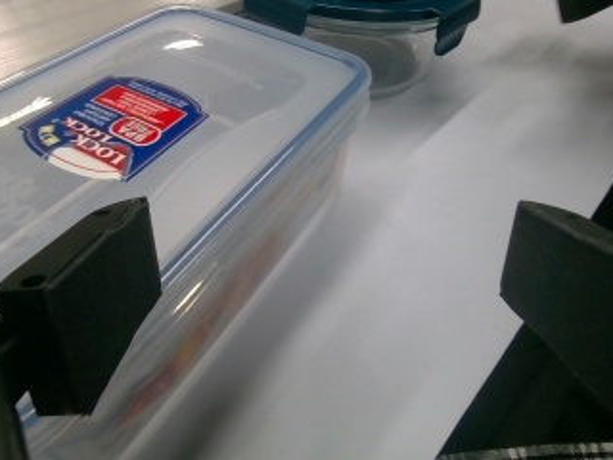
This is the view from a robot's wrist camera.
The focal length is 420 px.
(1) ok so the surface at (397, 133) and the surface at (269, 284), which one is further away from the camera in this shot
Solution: the surface at (397, 133)
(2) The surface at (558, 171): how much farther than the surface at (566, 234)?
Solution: 6.8 in
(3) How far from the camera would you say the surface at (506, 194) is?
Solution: 9.3 in
